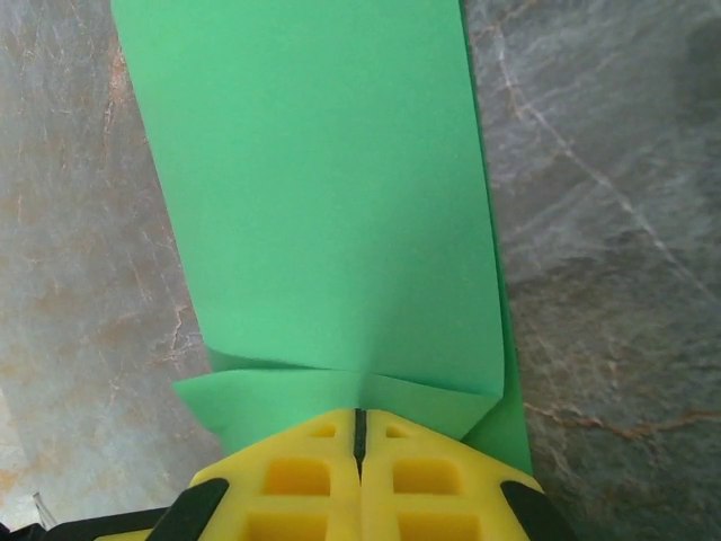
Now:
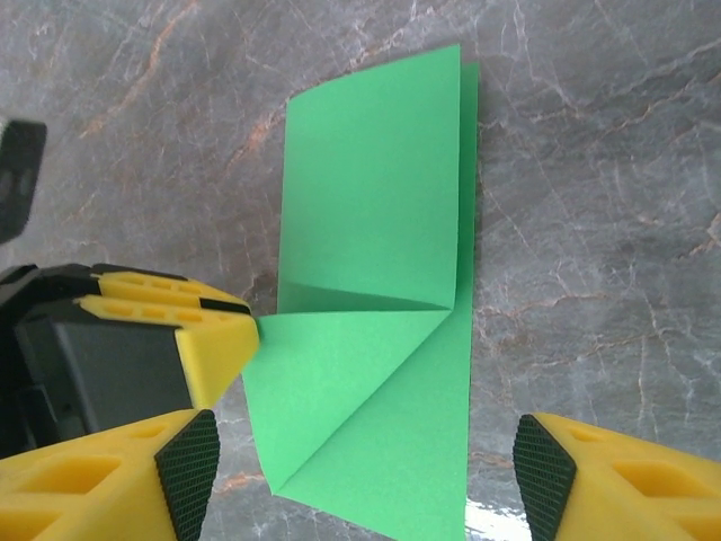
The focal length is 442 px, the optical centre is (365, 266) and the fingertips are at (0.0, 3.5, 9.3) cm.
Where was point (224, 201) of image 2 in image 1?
[117, 195]
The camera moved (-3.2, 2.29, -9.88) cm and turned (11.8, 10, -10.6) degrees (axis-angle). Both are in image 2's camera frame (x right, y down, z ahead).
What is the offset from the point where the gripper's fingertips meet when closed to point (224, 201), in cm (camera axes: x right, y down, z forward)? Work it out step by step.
Match in image 1: (117, 195)
Lens distortion: small
With the camera's turn undone = (117, 195) rotated by (-11.8, -10, 10.6) degrees = (23, 227)
Shift in x = 23 - 224 = -201 px
Pixels from centre = 23 - 365 = -342 px
Depth = (focal length · move right - pixels from centre · move ahead) / shift = (442 · (-3.2) - (-342) · (-9.88)) / (-201) = (-1414.4 - 3378.96) / (-201) = -4793.36 / (-201) = 23.8 cm
Right of the camera = (x - centre x) · depth / focal length = (224 - 365) · 23.8 / 442 = -7.6 cm
Down from the camera = (y - centre y) · depth / focal length = (201 - 266) · 23.8 / 442 = -3.5 cm
From the fingertips = (right, down, depth) - fingertips = (-7.6, -3.5, 23.8) - (0.0, 3.5, 9.3) = (-7.6, -7.0, 14.5) cm
Between the fingers? no
